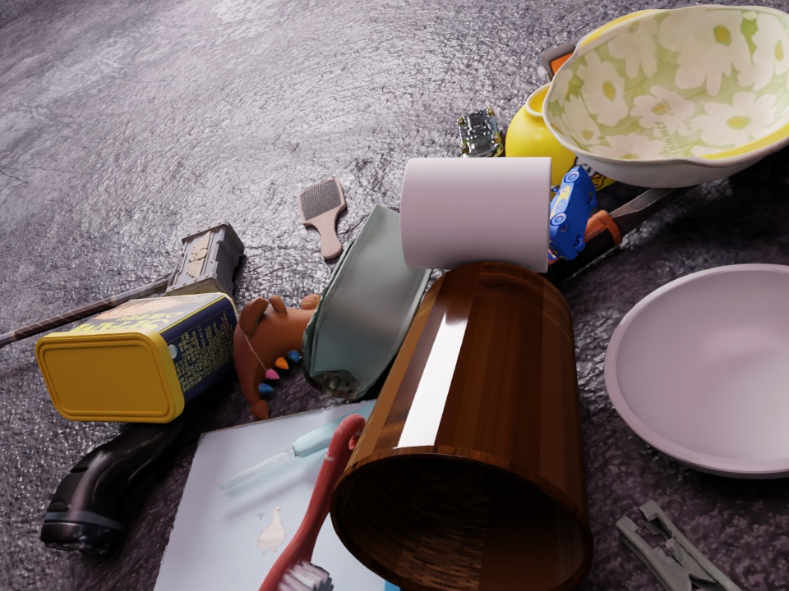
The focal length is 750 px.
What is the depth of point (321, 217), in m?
0.755
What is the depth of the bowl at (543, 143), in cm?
65.7
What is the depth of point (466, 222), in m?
0.475
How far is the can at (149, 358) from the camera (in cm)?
62.9
